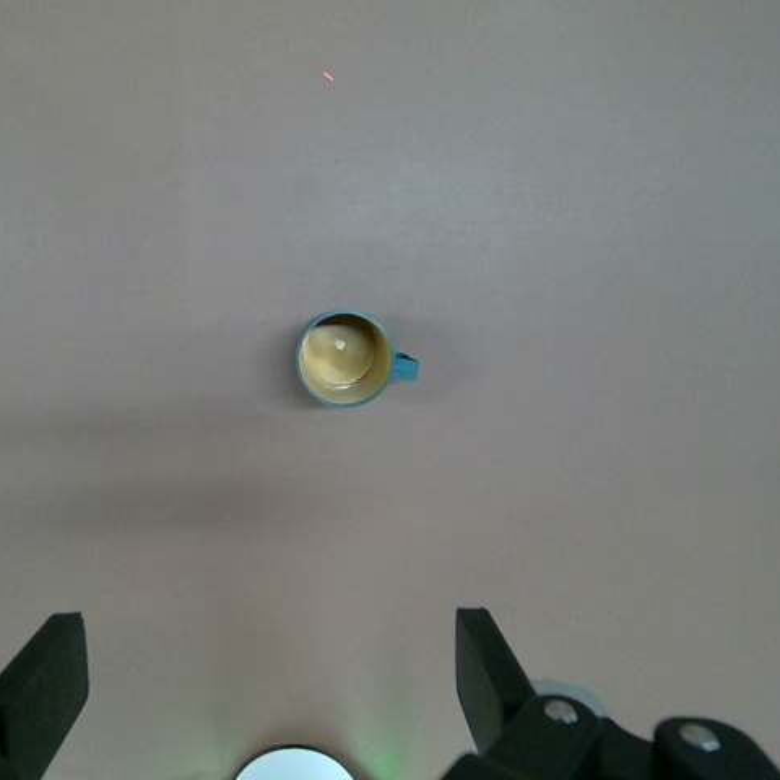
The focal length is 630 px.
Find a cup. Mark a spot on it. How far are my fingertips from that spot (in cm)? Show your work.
Where the fingertips would meet: at (271, 621), depth ≈ 16.4 cm
Cup: at (350, 361), depth ≈ 61.7 cm
Forward = object depth - fingertip depth = 61.7 - 16.4 = 45.3 cm
Right of the fingertips ≈ 4.7 cm
Down from the fingertips ≈ -9.0 cm
Total distance = √(forward² + right² + down²) = √(45.3² + 4.7² + (-9.0)²) = 46.4 cm
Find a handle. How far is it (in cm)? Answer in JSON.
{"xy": [403, 366], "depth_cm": 57.8}
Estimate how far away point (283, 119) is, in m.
0.581
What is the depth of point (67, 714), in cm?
13.7
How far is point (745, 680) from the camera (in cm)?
67.5
